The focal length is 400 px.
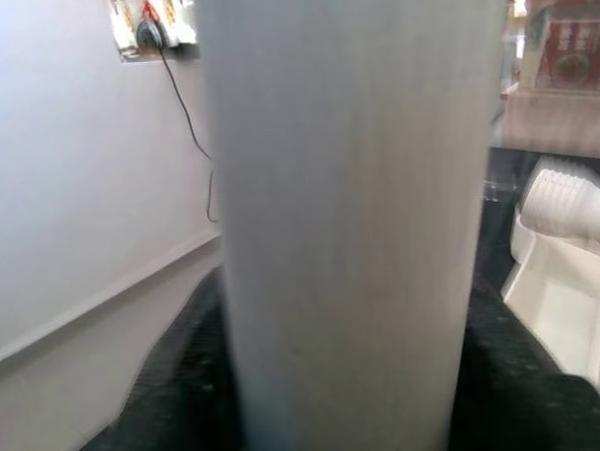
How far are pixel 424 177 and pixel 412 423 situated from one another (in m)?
0.037

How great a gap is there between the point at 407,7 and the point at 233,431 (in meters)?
0.069

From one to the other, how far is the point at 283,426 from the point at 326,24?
6.0 centimetres

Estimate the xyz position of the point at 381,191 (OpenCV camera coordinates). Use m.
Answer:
(0.013, -0.005, 0.062)

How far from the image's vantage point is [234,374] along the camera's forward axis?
65mm

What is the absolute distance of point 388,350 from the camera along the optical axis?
0.056 m

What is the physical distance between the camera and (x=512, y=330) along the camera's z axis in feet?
0.208

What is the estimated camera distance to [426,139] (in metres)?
0.061

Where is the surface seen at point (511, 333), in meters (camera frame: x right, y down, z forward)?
(0.033, 0.017, 0.063)

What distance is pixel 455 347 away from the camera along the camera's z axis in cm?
6.2

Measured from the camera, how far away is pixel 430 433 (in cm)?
6.2

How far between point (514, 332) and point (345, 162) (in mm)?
38

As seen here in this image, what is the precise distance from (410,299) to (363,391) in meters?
0.015

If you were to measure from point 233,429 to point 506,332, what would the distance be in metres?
0.046

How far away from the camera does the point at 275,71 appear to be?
5.8 cm

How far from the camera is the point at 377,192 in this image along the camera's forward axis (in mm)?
62

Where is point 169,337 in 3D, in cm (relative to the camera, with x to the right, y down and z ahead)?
(-2.1, 1.8, 6.4)

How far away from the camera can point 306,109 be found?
0.059 m
